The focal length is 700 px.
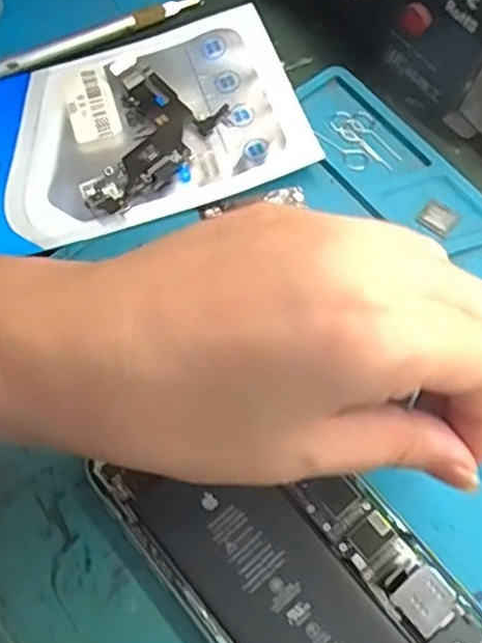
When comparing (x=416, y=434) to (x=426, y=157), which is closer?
(x=416, y=434)

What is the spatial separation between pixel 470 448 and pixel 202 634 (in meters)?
0.105

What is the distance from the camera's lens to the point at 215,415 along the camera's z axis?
166 millimetres

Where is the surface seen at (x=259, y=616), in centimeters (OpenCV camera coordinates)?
(0.6, 9.5, 23.3)

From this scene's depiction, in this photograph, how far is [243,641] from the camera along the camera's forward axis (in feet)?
0.759

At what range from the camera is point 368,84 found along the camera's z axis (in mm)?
318

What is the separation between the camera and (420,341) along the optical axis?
167 mm

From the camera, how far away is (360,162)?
0.302 meters

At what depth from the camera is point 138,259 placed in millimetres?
192

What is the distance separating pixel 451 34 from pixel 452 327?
0.502 feet

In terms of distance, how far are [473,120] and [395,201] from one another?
0.159 feet

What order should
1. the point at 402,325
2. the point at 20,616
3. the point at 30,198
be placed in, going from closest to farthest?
the point at 402,325 → the point at 20,616 → the point at 30,198

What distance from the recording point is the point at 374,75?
1.026 ft

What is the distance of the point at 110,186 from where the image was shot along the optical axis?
0.922 feet

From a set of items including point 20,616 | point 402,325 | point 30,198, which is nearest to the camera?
point 402,325

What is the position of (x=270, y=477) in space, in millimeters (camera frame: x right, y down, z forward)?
(8, 41, 191)

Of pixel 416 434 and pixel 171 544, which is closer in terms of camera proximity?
pixel 416 434

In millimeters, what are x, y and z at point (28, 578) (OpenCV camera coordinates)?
(-71, 85, 237)

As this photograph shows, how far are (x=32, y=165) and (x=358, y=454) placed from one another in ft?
0.587

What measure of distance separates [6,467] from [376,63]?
0.226 meters

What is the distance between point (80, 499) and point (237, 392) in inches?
4.30

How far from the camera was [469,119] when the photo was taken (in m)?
0.297
